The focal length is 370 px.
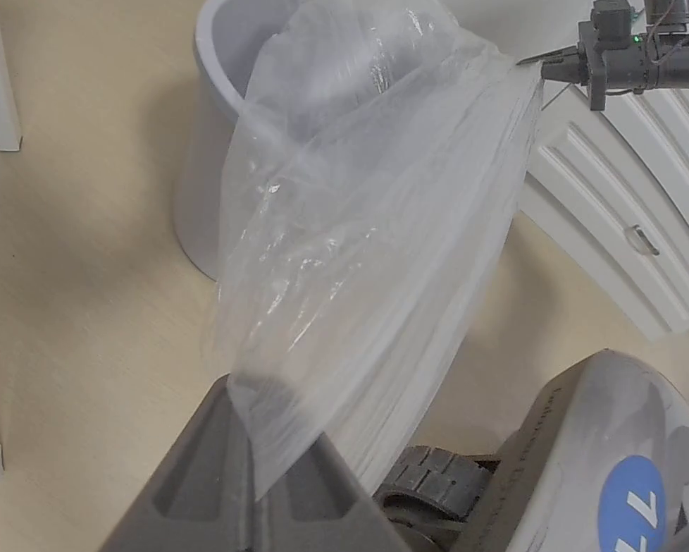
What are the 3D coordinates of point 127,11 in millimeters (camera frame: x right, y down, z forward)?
(-359, -450, 442)

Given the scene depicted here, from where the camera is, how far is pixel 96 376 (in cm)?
28.5

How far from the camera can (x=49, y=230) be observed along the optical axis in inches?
11.52

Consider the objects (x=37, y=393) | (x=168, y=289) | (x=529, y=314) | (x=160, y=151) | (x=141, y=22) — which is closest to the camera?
(x=37, y=393)

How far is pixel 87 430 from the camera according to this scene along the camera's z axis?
0.27 meters

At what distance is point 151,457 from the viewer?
0.29m

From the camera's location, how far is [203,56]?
0.563 feet

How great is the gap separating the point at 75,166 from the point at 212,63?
0.917ft

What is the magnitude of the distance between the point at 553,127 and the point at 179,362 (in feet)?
2.37

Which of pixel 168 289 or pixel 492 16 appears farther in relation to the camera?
pixel 492 16

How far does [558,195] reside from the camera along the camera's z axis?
72.6 cm

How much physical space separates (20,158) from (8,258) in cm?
12.7

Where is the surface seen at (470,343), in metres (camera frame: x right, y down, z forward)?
(0.187, 0.102, 0.555)

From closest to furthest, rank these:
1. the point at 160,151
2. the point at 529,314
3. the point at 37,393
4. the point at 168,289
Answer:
the point at 37,393 < the point at 168,289 < the point at 160,151 < the point at 529,314

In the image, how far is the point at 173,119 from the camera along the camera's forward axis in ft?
1.38

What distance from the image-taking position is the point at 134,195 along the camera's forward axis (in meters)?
0.36

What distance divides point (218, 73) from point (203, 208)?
0.14m

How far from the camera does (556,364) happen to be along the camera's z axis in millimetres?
665

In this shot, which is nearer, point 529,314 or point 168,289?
point 168,289

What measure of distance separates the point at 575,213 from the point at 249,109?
79.2cm

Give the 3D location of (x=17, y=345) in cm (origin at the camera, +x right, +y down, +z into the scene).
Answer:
(-28.5, 8.1, 24.9)

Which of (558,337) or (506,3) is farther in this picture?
(558,337)

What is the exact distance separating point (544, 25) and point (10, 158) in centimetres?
79.1
